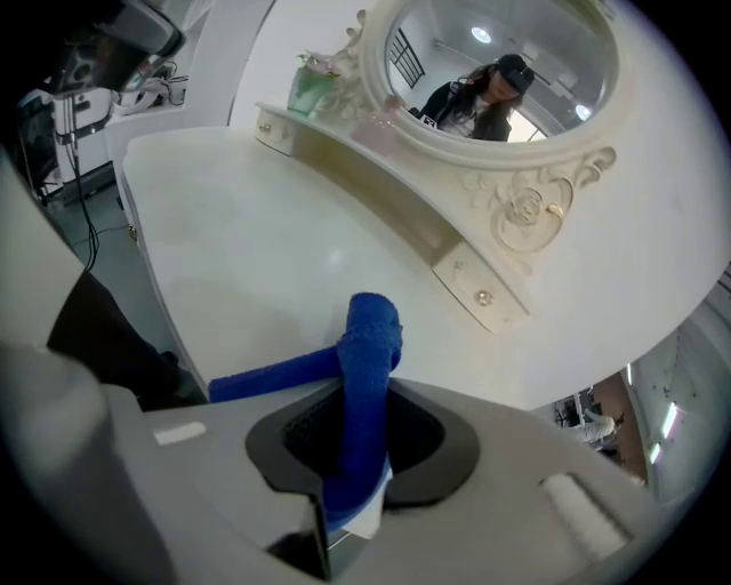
**Give the depth of the tabletop at [240, 247] relative to the camera.**
5.3 inches

**Give me the depth of the cloth at [369, 342].**
3.7 inches

**What depth does the camera see point [415, 282] at?**
9.4 inches

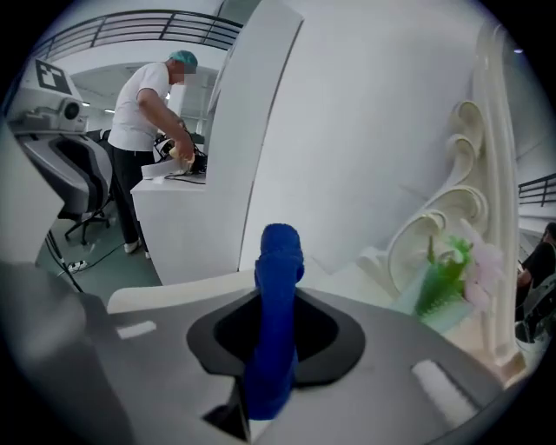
**Give the depth of the blue cloth at [280, 261] relative to the camera.**
3.7 inches

**Give me the depth of point [174, 297].**
6.4 inches

**What depth does the camera see point [321, 235] at?**
13.8 inches

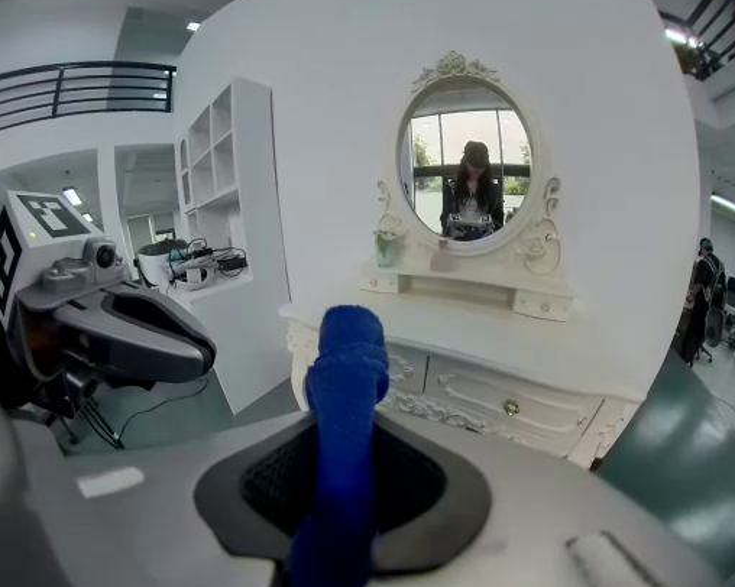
**Give the depth of point [268, 357] relative to the camera.**
49.5 inches

**Give me the depth of point [203, 178].**
48.7 inches

**What depth does the camera see point [181, 195] at?**
54.9 inches

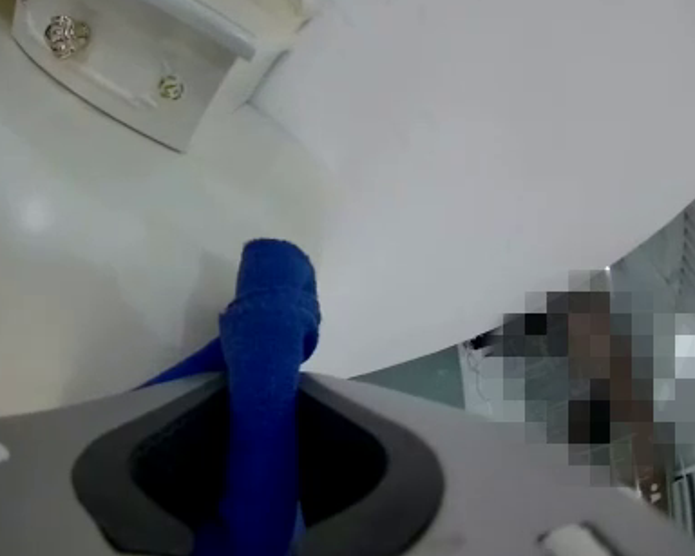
**Give the depth of point [29, 308] relative to the camera.**
2.3 inches

**Give me the depth of the blue cloth at [266, 406].**
3.2 inches

**What depth does the camera see point [149, 4] at?**
2.6 inches

